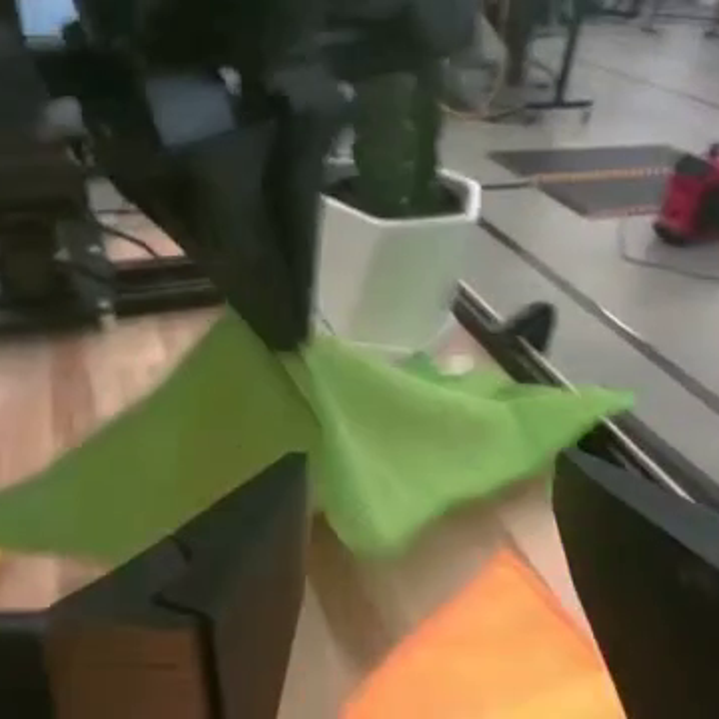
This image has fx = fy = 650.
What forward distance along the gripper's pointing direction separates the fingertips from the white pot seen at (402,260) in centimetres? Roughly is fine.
About 38 centimetres.
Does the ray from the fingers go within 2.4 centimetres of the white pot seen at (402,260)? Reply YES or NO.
NO
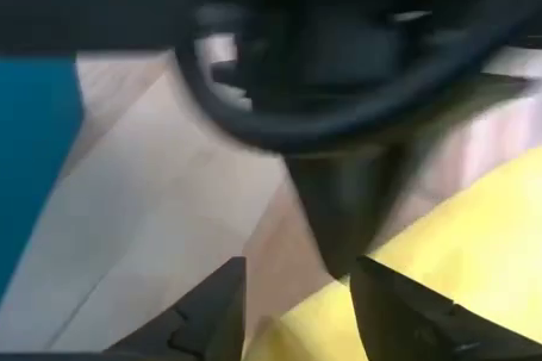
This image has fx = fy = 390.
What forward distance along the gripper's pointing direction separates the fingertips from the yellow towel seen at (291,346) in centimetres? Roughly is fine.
About 2 centimetres.
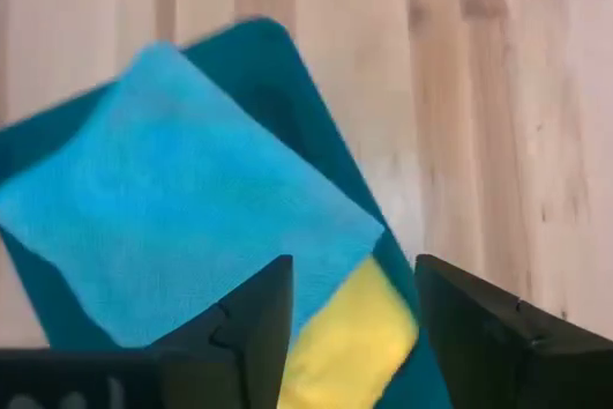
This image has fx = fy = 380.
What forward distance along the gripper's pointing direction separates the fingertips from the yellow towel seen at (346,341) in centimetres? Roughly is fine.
About 7 centimetres.
